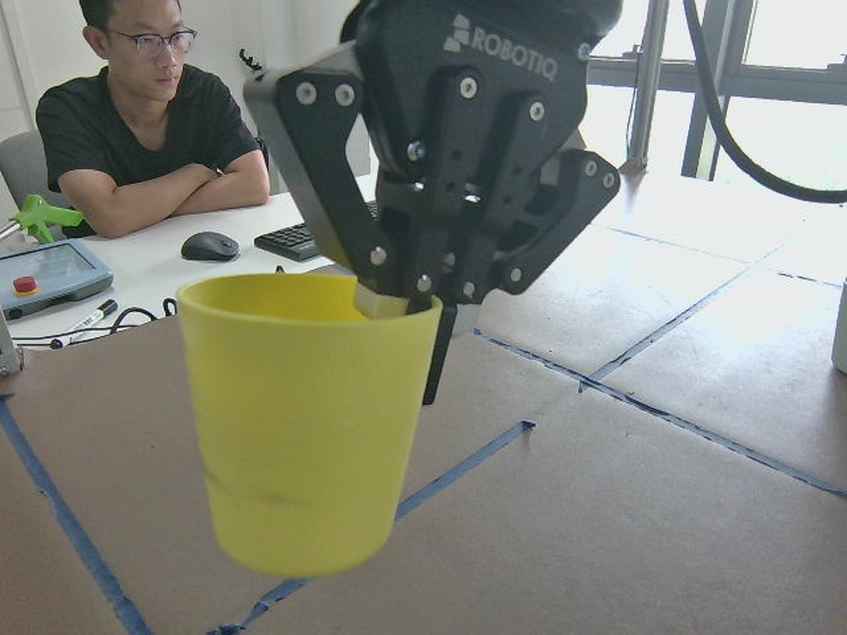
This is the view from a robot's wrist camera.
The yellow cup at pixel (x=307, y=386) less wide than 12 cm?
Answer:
yes
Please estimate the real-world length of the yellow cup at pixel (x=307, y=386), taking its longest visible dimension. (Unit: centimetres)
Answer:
It comes to about 11.8 cm.
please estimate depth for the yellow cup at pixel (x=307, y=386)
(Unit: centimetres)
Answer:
The yellow cup at pixel (x=307, y=386) sits about 19.3 cm away.
